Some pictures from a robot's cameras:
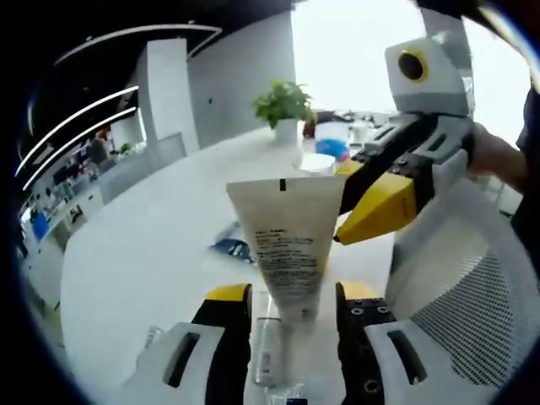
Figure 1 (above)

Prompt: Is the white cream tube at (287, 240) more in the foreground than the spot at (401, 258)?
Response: yes

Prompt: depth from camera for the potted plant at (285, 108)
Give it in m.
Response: 0.828 metres from the camera.

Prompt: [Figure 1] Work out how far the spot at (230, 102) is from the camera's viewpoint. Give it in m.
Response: The spot at (230, 102) sits about 2.390 metres away.

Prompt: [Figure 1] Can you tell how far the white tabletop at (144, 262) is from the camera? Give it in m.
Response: About 0.281 metres.

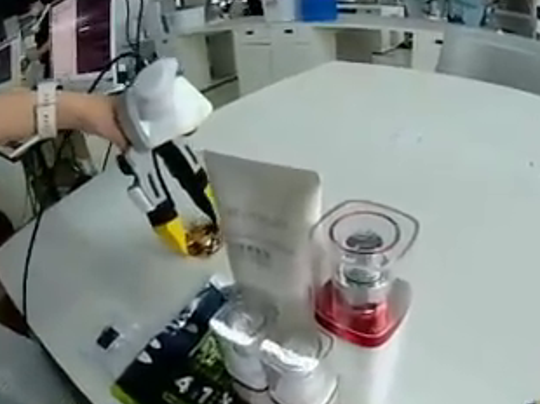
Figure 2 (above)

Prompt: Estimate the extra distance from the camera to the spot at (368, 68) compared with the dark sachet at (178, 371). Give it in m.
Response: 0.814 metres more distance.

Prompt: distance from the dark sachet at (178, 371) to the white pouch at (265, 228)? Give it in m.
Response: About 0.185 metres, straight-line.

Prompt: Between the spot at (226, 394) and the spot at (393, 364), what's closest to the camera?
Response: The spot at (393, 364) is closer to the camera.

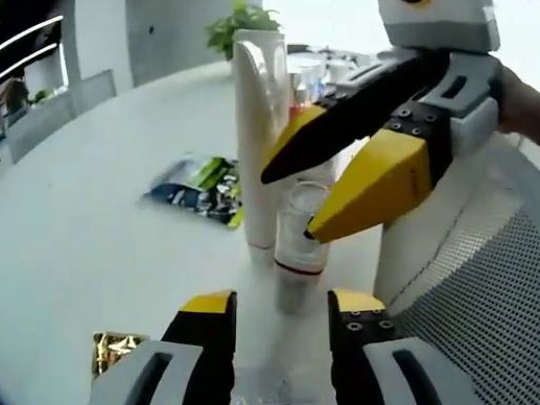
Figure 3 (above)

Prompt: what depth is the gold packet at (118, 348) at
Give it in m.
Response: 0.128 metres, roughly.

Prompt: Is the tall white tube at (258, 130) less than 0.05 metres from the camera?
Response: no

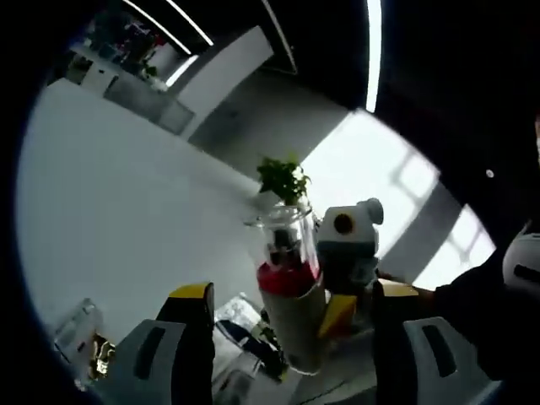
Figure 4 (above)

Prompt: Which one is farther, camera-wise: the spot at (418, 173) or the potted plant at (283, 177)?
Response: I think the spot at (418, 173).

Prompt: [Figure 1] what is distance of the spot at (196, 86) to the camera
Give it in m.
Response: It's 2.366 metres away.

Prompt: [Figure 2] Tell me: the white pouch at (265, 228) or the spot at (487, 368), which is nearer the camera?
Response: The white pouch at (265, 228) sits closer.

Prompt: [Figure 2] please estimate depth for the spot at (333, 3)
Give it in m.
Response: Around 2.679 metres.

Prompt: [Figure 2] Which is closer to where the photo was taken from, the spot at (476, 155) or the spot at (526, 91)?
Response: The spot at (476, 155), I think.

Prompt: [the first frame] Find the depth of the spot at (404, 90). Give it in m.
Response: Depth: 0.100 metres.

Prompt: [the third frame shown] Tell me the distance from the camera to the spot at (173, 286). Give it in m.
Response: 0.183 metres, roughly.

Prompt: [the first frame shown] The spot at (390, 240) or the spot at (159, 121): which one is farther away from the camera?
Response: The spot at (159, 121) is the farther one.

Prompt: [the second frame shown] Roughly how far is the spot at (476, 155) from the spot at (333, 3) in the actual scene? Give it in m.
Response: Roughly 2.672 metres.

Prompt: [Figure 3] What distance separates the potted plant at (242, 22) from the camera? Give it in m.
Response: About 0.688 metres from the camera.

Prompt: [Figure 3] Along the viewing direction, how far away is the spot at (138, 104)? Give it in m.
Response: It's 0.634 metres away.

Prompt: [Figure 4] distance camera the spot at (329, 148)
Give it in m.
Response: 2.417 metres from the camera.

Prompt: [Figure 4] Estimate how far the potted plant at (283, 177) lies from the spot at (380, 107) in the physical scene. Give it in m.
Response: About 2.429 metres apart.

